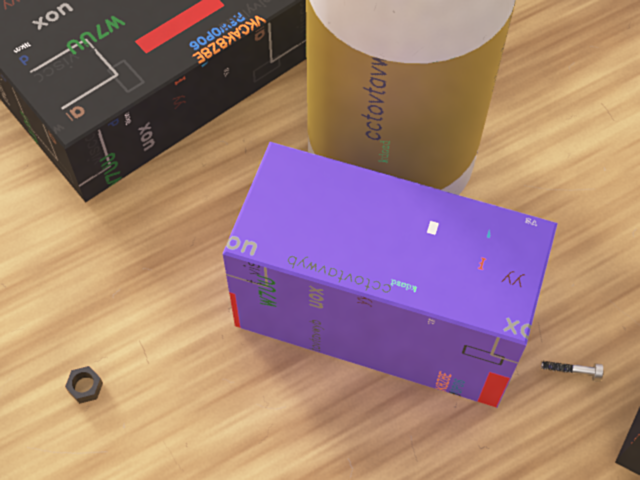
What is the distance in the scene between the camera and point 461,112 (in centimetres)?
30.6

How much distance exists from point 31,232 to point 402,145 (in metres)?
0.131

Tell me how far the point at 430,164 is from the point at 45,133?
125mm

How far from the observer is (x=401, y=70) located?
28.1cm

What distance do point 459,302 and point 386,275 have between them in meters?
0.021

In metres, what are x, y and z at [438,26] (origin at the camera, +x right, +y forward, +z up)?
(0.030, 0.266, 0.054)

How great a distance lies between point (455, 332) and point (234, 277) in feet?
0.215

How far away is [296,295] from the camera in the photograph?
0.981 ft

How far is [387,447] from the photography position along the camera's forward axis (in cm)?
31.8

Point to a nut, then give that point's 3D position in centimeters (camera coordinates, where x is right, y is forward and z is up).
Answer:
[79,376], at (-7.5, 32.6, -4.3)

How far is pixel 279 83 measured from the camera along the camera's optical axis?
15.04 inches

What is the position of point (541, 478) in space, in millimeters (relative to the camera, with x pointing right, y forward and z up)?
(66, 314, -72)

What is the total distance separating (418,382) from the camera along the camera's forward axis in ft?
1.070

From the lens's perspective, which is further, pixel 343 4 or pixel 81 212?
pixel 81 212

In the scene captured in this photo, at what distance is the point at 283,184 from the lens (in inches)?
11.85

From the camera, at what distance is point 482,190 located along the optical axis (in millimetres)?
361

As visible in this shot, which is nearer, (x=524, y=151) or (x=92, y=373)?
(x=92, y=373)

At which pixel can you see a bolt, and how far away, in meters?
(575, 369), 0.326 meters
